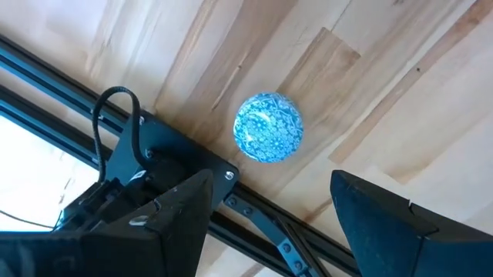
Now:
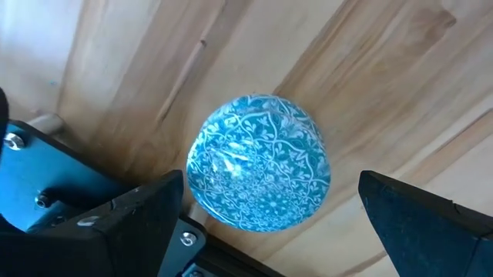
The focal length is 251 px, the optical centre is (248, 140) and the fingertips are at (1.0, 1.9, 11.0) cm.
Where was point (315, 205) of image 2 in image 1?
[296, 144]
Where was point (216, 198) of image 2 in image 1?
[248, 142]
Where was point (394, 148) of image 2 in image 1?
[341, 120]
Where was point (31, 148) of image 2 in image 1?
[147, 123]
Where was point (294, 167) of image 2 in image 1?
[285, 123]
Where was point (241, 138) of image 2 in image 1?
[261, 110]
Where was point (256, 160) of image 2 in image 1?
[268, 121]
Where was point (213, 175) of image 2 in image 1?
[247, 129]
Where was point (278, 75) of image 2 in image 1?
[278, 81]
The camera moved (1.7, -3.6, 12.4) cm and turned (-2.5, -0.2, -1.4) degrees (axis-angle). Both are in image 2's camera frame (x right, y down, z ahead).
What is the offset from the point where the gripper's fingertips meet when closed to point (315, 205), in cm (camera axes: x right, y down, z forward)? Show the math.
Same point in image 1: (296, 144)
Lens distortion: small
Corrected for the turn = (296, 144) rotated by (2.5, 0.2, 1.4) degrees = (297, 134)
Disparity in y = 134 - 205 = -71 px
Pixels from centre = 134 - 140 = -6 px
Depth = (focal length × move down - pixels from centre × move ahead) / disparity = (251 × (-3.6) - (-6) × 12.4) / (-71) = (-903.6 - (-74.4)) / (-71) = -829.2 / (-71) = 11.7 cm
Right of the camera = (x - centre x) × depth / focal length = (315 - 248) × 11.7 / 251 = 3.1 cm
Down from the camera = (y - centre y) × depth / focal length = (205 - 140) × 11.7 / 251 = 3.0 cm
Offset = (right, down, depth) - fingertips = (3.1, 3.0, 11.7) - (1.0, 1.9, 11.0) = (2.1, 1.1, 0.7) cm
Would the fingertips close on that exact spot? maybe
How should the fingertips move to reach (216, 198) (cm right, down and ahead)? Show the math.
Same point in image 1: (248, 142)
Lens distortion: small
Corrected for the turn = (248, 142) rotated by (2.5, 0.2, 1.4) degrees = (249, 131)
Disparity in y = 131 - 198 = -67 px
Pixels from centre = 131 - 140 = -9 px
Depth = (focal length × move down - pixels from centre × move ahead) / disparity = (251 × (-3.6) - (-9) × 12.4) / (-67) = (-903.6 - (-111.6)) / (-67) = -792 / (-67) = 11.8 cm
Right of the camera = (x - centre x) × depth / focal length = (216 - 248) × 11.8 / 251 = -1.5 cm
Down from the camera = (y - centre y) × depth / focal length = (198 - 140) × 11.8 / 251 = 2.7 cm
Offset = (right, down, depth) - fingertips = (-1.5, 2.7, 11.8) - (1.0, 1.9, 11.0) = (-2.5, 0.8, 0.8) cm
Would the fingertips close on that exact spot? maybe
